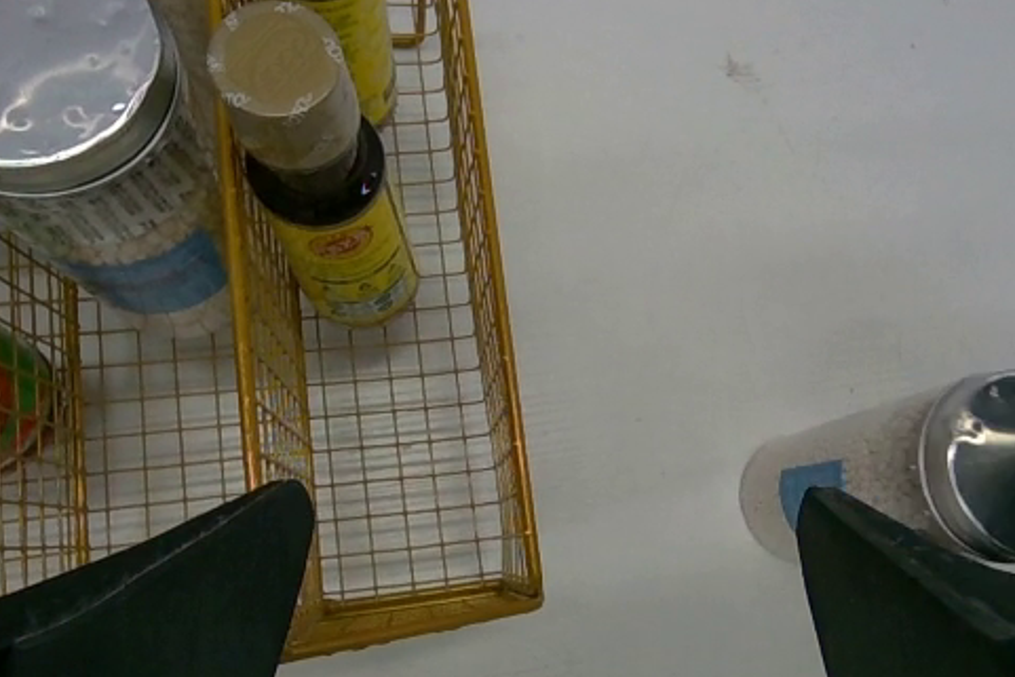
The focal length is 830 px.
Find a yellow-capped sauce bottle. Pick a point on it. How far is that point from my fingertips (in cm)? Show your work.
Where the fingertips would meet: pixel (553, 501), depth ≈ 14.9 cm
Yellow-capped sauce bottle: pixel (277, 62), depth ≈ 17.3 cm
Forward = object depth - fingertip depth = 17.3 - 14.9 = 2.4 cm
Right of the fingertips ≈ -5.9 cm
Down from the fingertips ≈ -9.0 cm
Distance = √(forward² + right² + down²) = √(2.4² + (-5.9)² + (-9.0)²) = 11.0 cm
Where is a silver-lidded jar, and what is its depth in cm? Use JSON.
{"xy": [55, 119], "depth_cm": 16.4}
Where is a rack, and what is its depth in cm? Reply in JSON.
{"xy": [397, 416], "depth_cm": 35.1}
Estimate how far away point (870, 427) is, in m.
0.277
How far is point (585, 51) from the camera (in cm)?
40.1
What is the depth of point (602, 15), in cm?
40.6
